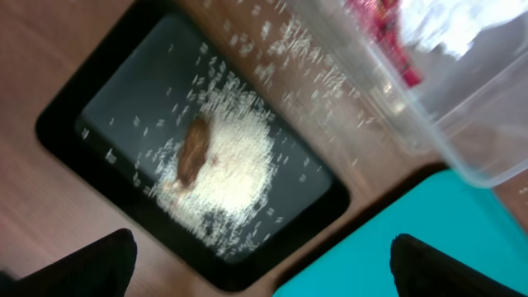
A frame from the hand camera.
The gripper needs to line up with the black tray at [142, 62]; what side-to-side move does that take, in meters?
left by 0.122

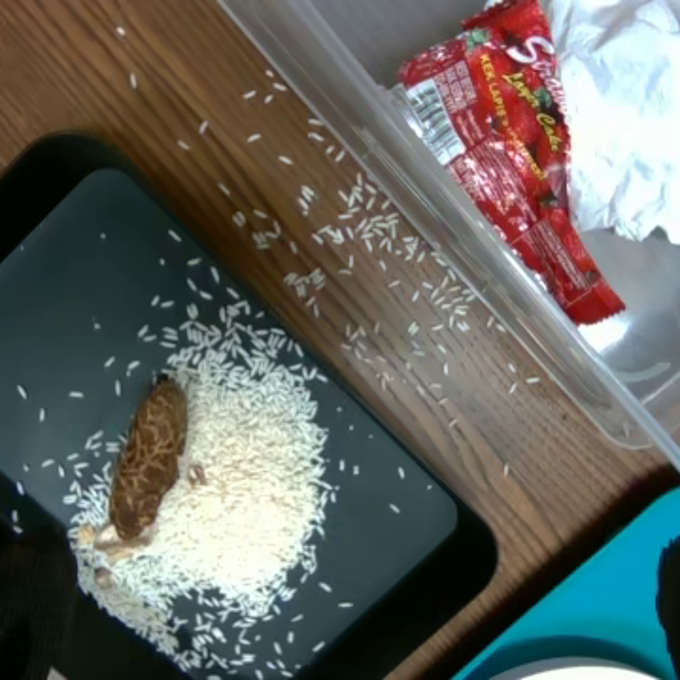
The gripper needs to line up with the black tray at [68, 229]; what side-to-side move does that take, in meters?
left by 0.138

